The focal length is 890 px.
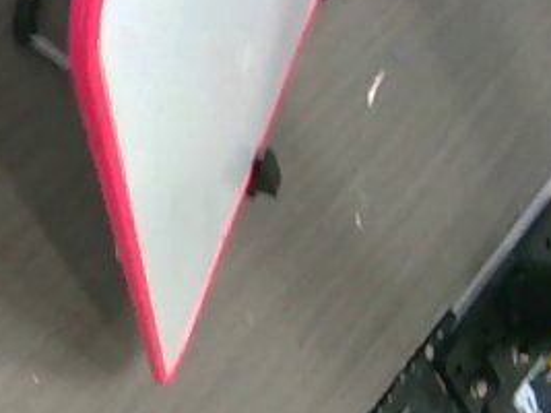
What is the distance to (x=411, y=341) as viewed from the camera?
2.032 feet

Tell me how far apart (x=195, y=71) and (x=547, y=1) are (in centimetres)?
54.6

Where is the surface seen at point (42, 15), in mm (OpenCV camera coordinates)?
(-117, -97, 450)

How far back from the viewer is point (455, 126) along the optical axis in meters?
0.681

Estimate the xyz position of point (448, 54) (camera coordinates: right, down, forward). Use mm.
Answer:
(112, -102, 685)

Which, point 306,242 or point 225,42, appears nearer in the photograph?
point 225,42

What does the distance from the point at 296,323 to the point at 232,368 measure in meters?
0.058

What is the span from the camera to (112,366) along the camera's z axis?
451 millimetres

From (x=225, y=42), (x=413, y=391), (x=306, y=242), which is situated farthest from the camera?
(x=413, y=391)

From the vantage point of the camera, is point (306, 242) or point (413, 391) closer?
point (306, 242)

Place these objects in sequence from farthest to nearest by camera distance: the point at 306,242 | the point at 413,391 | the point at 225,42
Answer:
the point at 413,391 → the point at 306,242 → the point at 225,42

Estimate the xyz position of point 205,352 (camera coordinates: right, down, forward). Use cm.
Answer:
(-3.8, 8.0, 49.6)

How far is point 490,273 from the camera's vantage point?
685 millimetres

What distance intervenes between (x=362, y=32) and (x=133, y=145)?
395 millimetres

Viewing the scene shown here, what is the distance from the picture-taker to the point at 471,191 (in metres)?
0.685

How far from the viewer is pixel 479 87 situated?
706mm

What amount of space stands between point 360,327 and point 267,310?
80 mm

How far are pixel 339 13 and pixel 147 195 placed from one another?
357 mm

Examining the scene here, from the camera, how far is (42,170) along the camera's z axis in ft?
1.435

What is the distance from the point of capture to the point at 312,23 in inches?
22.67

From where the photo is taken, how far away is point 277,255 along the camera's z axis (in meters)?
0.545

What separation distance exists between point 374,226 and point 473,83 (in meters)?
0.153
